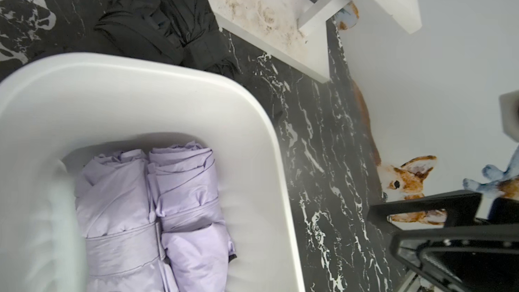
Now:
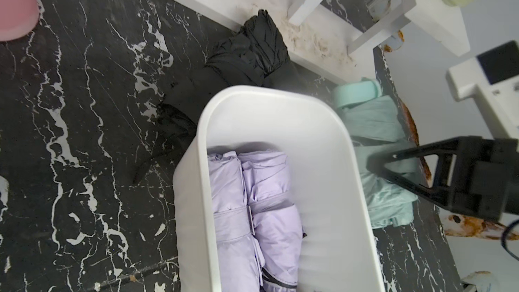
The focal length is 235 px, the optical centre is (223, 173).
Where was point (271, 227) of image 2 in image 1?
[182, 252]
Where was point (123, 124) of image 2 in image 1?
out of view
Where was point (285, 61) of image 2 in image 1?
[208, 29]
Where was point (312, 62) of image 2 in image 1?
[255, 35]
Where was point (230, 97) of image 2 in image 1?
[64, 72]
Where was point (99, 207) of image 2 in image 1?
out of view
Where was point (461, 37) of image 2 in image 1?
[413, 12]
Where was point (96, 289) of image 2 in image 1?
out of view
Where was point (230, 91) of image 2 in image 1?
[61, 62]
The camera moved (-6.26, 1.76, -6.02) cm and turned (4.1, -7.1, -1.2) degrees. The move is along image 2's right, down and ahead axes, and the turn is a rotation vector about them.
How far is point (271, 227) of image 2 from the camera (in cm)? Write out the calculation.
In image 1: (182, 252)
Lens distortion: small
Without the rotation = (182, 252) rotated by (-4.1, 7.1, 1.2) degrees = (209, 269)
Parallax in x = 209 - 271 = -62 px
Pixels from centre = 209 - 223 = -14 px
Depth = (focal length * move right - pixels from centre * move ahead) / parallax = (235 * (-6.26) - (-14) * (-6.02)) / (-62) = (-1471.1 - 84.28) / (-62) = -1555.38 / (-62) = 25.1 cm
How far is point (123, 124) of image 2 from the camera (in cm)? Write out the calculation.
In image 1: out of view, so can't triangulate
Depth by eye ≈ 26.8 cm
